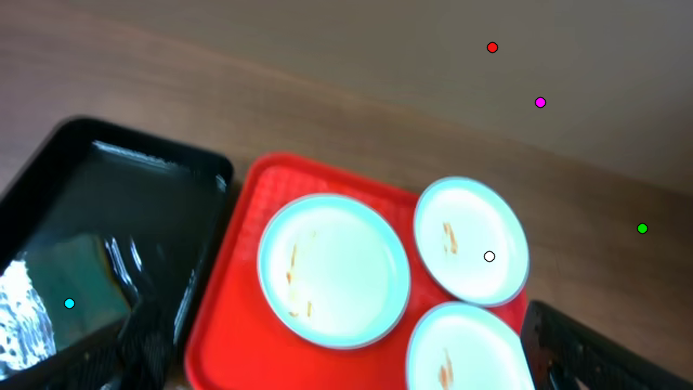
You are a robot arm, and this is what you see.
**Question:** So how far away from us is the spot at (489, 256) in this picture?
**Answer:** The spot at (489, 256) is at a depth of 50.8 cm.

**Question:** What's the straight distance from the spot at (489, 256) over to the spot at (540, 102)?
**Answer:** The vector from the spot at (489, 256) to the spot at (540, 102) has a length of 31.6 cm.

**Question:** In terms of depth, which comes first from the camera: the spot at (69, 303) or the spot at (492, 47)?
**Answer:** Of the spot at (69, 303) and the spot at (492, 47), the camera is closer to the spot at (69, 303).

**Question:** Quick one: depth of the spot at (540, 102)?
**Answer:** Seen from the camera, the spot at (540, 102) lies at a depth of 62.8 cm.

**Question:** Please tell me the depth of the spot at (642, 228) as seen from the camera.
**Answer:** As far as I can tell, the spot at (642, 228) is 69.8 cm from the camera.

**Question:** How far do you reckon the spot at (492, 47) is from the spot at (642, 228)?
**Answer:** The spot at (492, 47) and the spot at (642, 228) are 49.7 cm apart.

